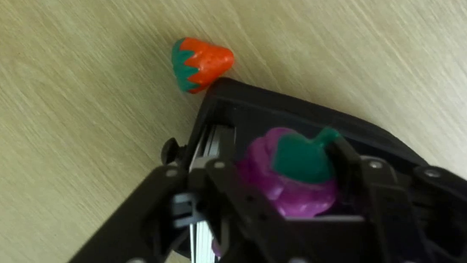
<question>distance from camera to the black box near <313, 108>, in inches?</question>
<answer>The camera is 10.3 inches from the black box near <313, 108>.</answer>
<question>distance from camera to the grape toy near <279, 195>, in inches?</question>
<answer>The camera is 5.2 inches from the grape toy near <279, 195>.</answer>
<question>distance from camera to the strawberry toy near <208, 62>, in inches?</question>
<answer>The camera is 9.3 inches from the strawberry toy near <208, 62>.</answer>
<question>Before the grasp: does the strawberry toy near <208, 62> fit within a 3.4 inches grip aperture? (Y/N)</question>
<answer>Y</answer>
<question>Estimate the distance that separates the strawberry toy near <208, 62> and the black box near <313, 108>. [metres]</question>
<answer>About 0.096 metres.</answer>
